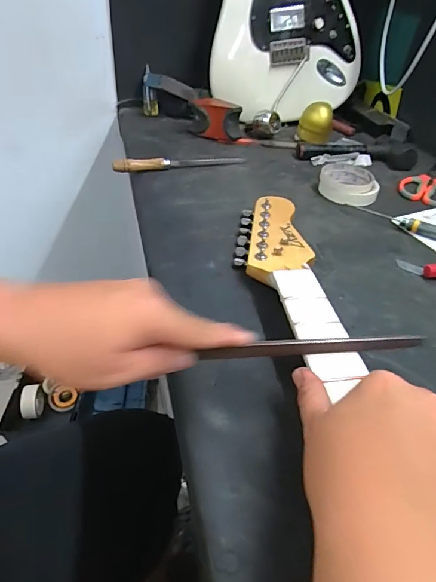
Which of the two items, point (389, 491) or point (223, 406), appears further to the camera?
point (223, 406)

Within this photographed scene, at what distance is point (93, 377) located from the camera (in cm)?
25.1

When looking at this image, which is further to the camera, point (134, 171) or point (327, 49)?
point (327, 49)

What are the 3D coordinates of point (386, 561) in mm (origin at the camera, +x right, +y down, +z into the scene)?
(77, 123, 178)

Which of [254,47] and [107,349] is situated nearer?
[107,349]

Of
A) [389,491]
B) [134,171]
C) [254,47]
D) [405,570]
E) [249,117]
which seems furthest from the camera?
[249,117]

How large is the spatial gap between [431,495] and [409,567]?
0.036 metres

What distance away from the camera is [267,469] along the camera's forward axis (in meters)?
0.284

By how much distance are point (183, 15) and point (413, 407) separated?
2.965 feet

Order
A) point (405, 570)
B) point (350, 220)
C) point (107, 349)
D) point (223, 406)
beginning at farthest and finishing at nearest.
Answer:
point (350, 220), point (223, 406), point (107, 349), point (405, 570)

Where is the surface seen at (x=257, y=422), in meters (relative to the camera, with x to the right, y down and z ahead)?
(0.031, 0.105, 0.313)

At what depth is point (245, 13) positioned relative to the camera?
2.468 ft

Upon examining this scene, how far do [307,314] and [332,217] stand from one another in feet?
0.903

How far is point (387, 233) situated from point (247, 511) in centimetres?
43.3

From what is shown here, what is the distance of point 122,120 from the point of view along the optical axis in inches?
34.76

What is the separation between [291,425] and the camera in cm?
31.0

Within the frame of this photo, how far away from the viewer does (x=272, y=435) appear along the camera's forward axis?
30.5 centimetres

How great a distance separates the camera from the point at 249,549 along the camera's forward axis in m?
0.243

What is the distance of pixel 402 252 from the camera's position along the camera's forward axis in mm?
517

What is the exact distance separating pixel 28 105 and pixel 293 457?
3.813ft

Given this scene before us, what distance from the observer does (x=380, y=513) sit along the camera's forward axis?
0.636ft

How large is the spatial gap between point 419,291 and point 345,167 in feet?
0.980

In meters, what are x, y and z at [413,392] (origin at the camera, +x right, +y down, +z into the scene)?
(0.118, 0.061, 0.235)
